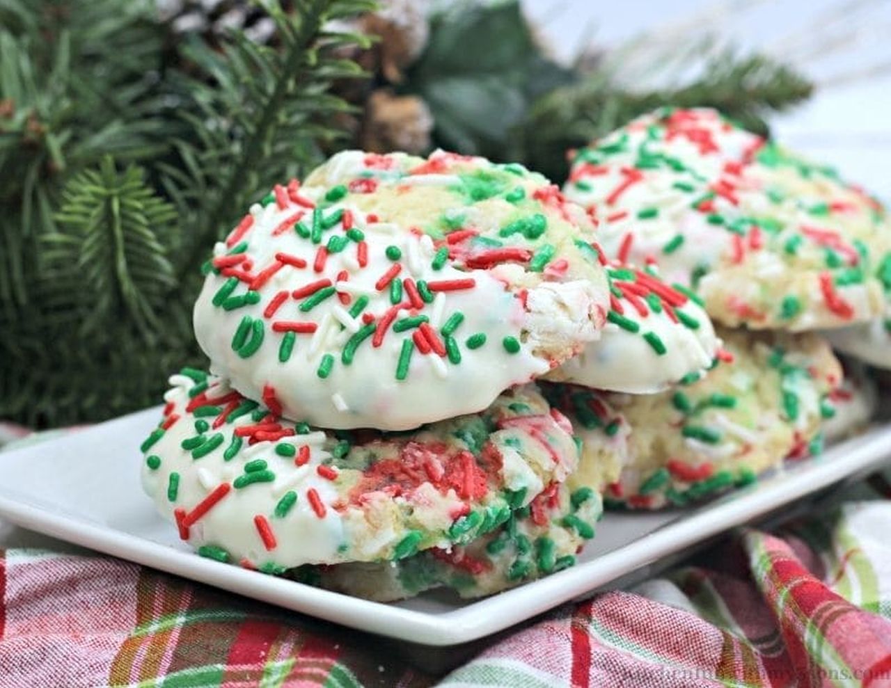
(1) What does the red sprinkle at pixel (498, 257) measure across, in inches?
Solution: 0.1
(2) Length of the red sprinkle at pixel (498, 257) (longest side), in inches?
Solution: 0.4
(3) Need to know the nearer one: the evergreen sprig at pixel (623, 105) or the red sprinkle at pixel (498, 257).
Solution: red sprinkle
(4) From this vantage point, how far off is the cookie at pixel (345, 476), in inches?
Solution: 11.3
